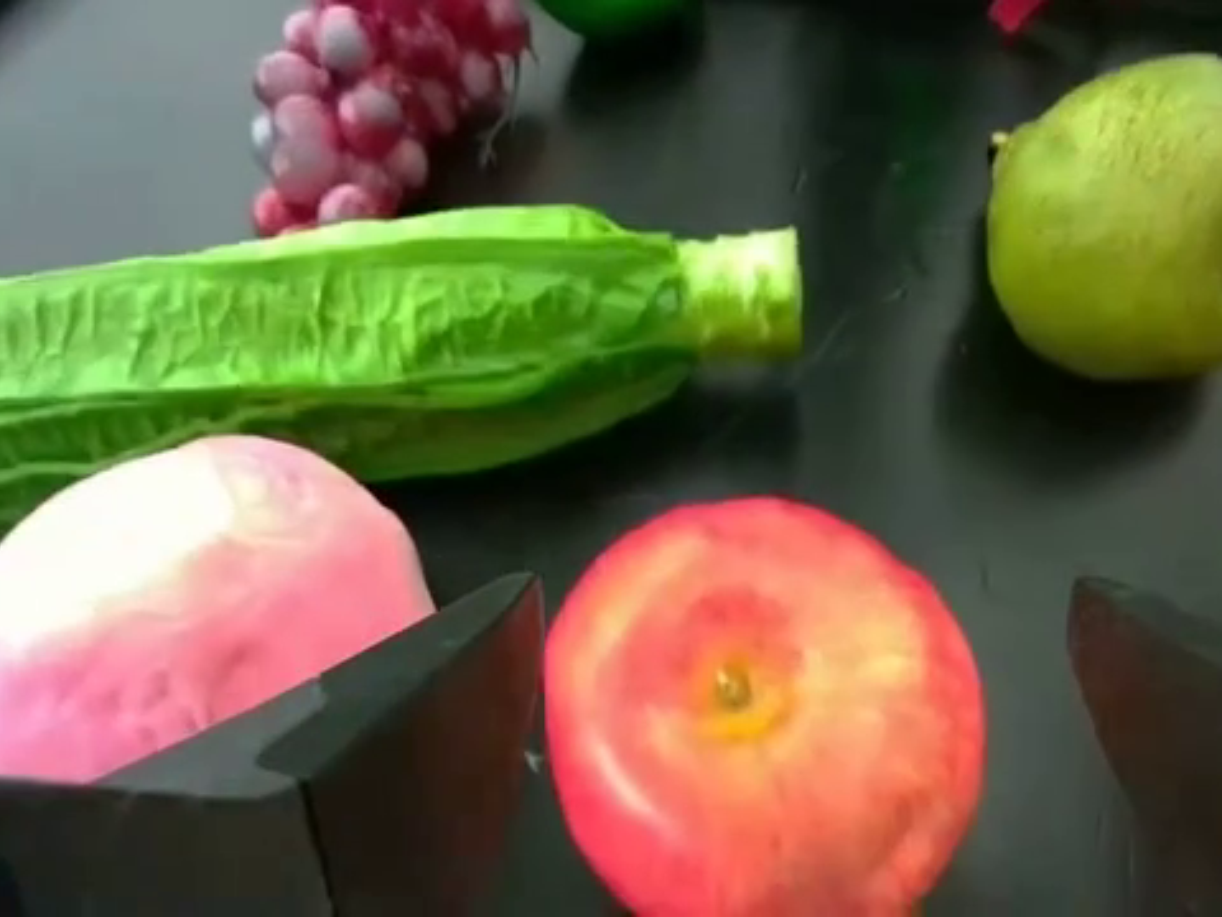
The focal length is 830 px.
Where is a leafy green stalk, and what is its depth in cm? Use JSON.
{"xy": [332, 345], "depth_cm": 18.1}
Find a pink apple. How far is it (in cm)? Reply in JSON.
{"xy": [164, 604], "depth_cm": 12.5}
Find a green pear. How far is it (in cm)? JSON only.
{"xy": [1164, 217], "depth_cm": 17.0}
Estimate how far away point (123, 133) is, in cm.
28.8
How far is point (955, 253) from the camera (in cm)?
24.5
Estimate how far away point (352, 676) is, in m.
0.07
